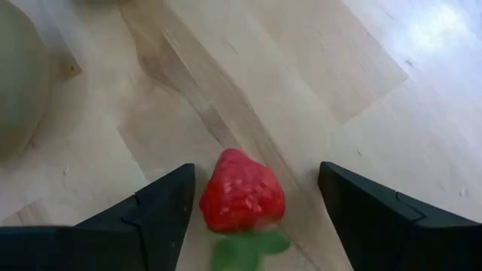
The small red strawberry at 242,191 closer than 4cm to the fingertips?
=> Yes
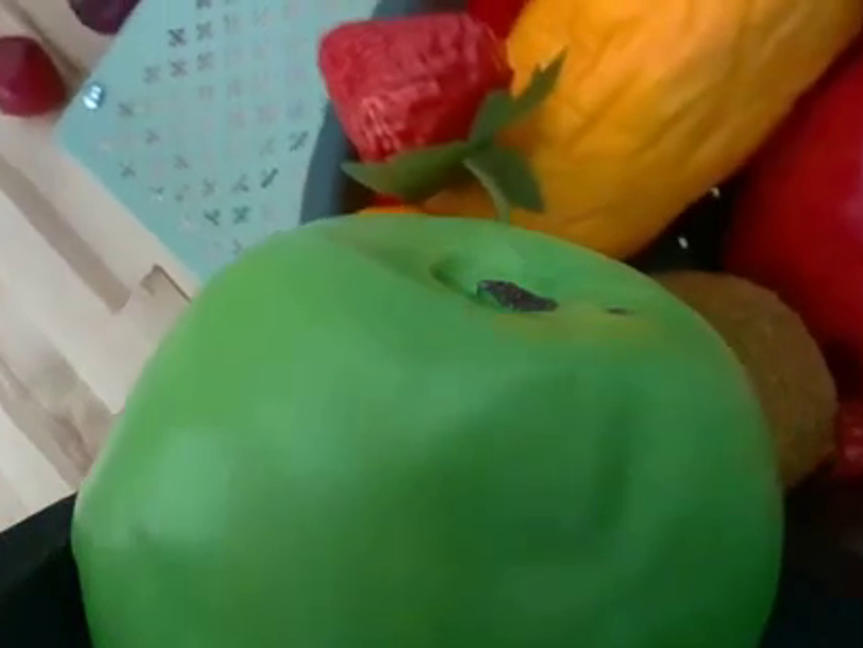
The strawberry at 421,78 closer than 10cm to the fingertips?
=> Yes
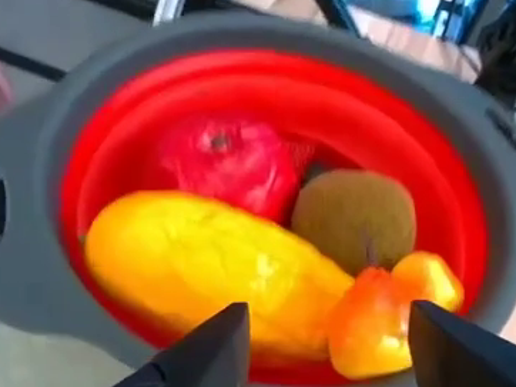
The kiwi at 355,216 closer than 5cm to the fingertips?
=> No
